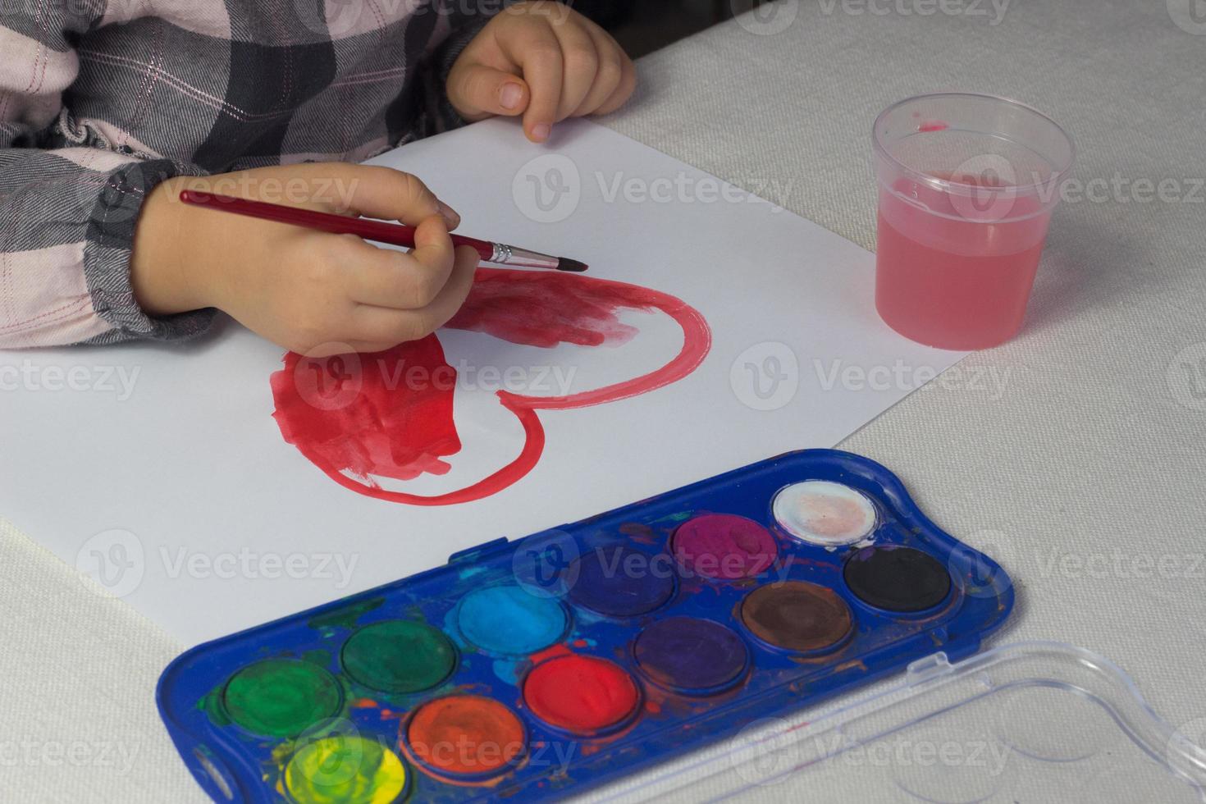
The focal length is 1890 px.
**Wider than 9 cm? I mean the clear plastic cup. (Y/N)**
N

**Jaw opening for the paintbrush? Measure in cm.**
0.5

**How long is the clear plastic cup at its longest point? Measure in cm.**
8.0

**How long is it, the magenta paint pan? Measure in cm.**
2.9

